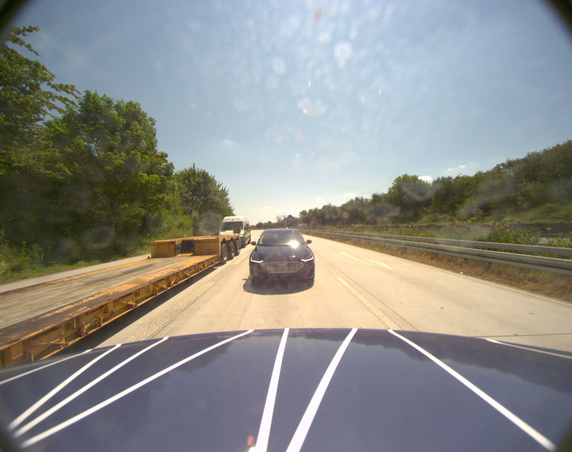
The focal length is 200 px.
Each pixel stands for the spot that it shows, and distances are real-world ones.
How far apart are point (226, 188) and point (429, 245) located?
135ft

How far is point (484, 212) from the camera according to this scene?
2251 centimetres

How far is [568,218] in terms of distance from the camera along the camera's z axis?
14.8 meters

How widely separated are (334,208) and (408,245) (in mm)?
59651

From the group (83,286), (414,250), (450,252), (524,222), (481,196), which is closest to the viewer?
(83,286)

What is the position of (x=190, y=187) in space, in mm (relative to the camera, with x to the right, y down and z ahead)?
(-16732, -7111, 34748)

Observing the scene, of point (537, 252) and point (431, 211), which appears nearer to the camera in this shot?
point (537, 252)

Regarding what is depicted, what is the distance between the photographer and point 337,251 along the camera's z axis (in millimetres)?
12491

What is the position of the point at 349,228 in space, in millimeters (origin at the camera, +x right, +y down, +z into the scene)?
(6913, -16, 22290)

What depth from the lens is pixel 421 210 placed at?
106ft

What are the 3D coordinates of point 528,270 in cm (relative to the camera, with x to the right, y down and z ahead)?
(561, 99, 466)

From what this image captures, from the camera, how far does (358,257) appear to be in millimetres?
9960

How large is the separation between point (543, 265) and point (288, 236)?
6.01 meters

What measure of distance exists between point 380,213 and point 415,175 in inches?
399

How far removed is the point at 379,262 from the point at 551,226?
17576mm

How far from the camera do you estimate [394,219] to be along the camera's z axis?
36887 millimetres

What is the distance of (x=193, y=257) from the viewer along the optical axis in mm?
7913

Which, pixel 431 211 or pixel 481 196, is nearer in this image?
pixel 481 196

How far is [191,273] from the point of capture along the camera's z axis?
5.68 meters

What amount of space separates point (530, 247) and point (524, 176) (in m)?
23.8

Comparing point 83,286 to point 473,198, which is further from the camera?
point 473,198

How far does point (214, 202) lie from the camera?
36.4 m

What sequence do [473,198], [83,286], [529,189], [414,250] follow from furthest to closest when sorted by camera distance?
[473,198], [529,189], [414,250], [83,286]
